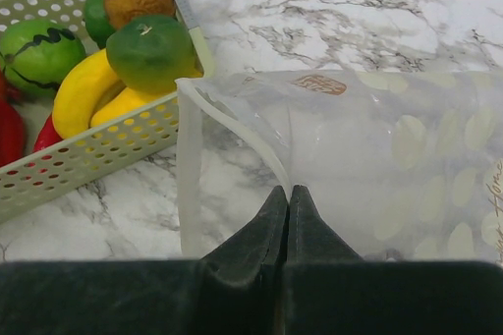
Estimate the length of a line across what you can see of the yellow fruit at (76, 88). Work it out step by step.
Real size ≈ 3.6 cm
Edges: (63, 80), (97, 103)
Apparent size = √((97 − 63)² + (103 − 80)²) = 41 px
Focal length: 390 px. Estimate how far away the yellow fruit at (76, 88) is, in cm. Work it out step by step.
Distance = focal length × real size / apparent size = 390 × 3.6 / 41 = 34.2 cm
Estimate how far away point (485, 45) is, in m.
0.42
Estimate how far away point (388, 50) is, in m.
0.43
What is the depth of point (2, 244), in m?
0.37
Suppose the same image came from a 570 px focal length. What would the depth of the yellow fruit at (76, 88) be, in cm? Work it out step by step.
Distance = focal length × real size / apparent size = 570 × 3.6 / 41 = 50.0 cm
